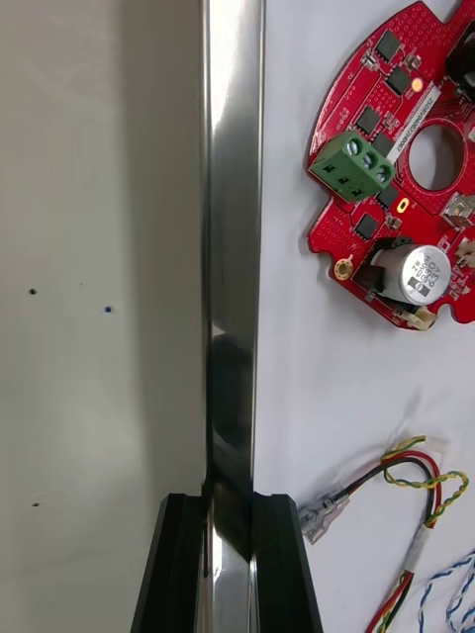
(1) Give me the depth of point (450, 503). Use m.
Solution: roughly 0.188 metres
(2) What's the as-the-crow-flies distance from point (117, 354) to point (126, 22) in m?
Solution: roughly 0.080 metres
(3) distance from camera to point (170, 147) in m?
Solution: roughly 0.097 metres
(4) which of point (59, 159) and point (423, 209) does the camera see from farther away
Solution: point (423, 209)
